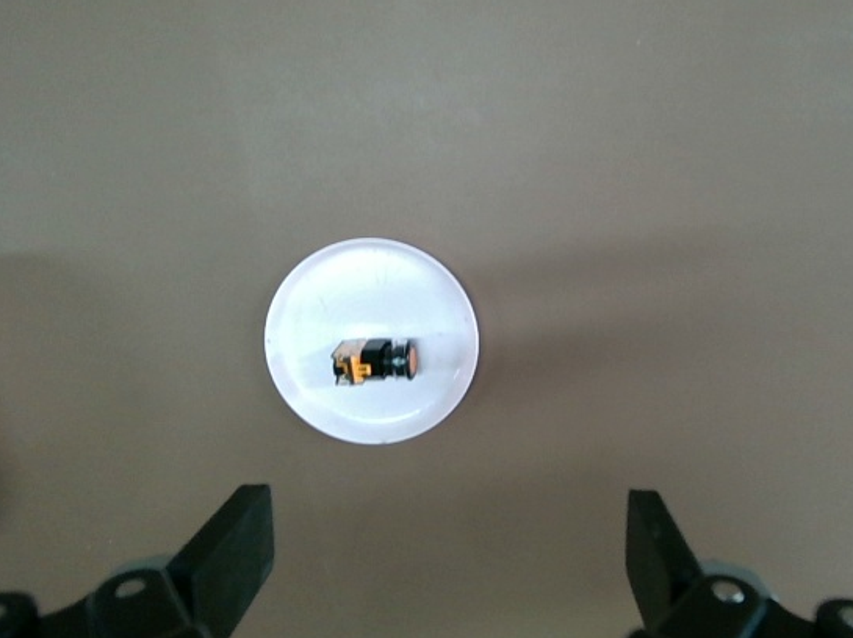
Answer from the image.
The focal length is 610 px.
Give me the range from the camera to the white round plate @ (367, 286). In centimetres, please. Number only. 53.5
